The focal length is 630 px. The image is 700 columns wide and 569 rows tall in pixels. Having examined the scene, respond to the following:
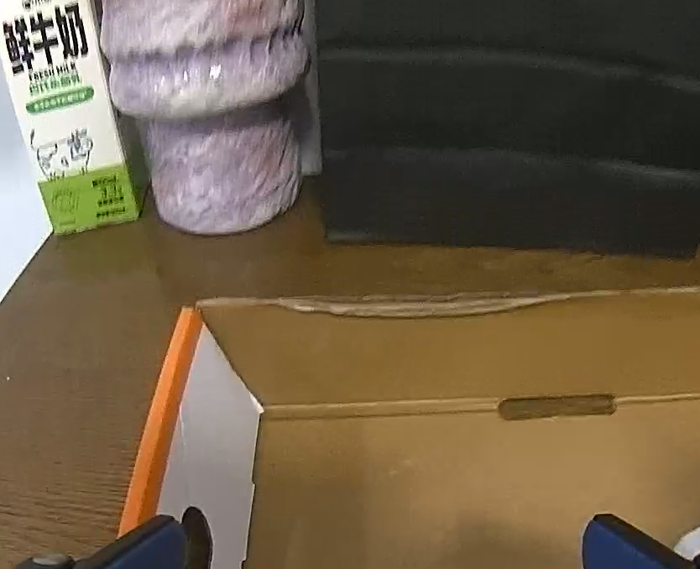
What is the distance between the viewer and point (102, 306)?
0.384 metres

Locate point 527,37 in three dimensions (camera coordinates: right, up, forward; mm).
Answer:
(99, 144, 331)

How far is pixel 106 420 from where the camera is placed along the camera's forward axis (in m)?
0.306

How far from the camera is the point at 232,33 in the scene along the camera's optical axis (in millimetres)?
343

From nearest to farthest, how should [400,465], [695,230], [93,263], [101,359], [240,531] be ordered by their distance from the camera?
[240,531] < [400,465] < [101,359] < [695,230] < [93,263]

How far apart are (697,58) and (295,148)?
0.278m

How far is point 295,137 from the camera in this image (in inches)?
17.52

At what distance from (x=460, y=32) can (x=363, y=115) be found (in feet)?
0.252

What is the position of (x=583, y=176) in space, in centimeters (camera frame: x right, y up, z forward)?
(14.5, 7.1, 37.3)

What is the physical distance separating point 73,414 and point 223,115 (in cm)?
20.2

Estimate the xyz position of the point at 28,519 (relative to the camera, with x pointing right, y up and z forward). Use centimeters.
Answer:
(-15.7, -10.7, 25.8)

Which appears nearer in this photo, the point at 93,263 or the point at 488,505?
the point at 488,505

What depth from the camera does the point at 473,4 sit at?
32.4 centimetres

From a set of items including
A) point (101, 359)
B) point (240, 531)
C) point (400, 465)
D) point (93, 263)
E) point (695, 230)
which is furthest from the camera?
point (93, 263)

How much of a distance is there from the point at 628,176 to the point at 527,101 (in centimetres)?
8.2

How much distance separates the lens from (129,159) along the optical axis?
0.441m

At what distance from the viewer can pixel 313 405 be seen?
0.292 metres

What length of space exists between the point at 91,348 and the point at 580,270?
0.309m

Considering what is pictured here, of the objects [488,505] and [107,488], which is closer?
[488,505]

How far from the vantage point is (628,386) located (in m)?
0.287

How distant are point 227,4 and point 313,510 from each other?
0.274 metres

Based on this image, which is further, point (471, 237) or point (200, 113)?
point (471, 237)

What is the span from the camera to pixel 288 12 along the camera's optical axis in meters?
0.364
